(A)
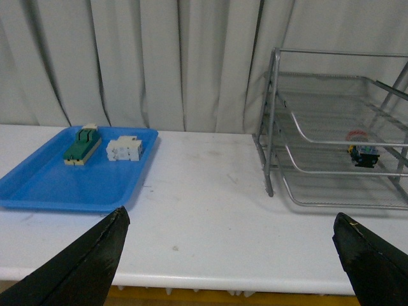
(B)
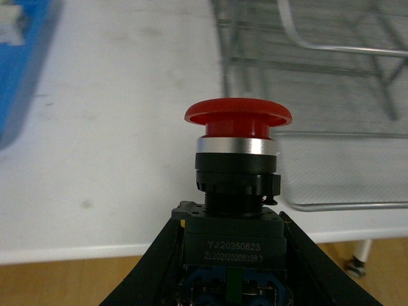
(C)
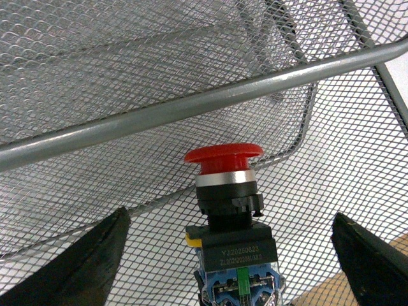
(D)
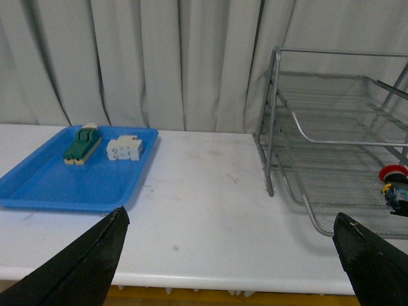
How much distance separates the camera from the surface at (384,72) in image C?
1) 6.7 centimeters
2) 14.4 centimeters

2

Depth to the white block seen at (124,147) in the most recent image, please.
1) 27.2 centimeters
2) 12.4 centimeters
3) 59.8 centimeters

3

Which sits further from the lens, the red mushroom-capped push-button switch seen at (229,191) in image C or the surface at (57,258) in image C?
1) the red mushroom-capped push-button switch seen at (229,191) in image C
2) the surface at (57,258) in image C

1

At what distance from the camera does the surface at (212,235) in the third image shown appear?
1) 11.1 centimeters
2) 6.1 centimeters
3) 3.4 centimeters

1

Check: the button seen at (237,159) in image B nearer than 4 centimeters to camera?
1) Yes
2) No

2

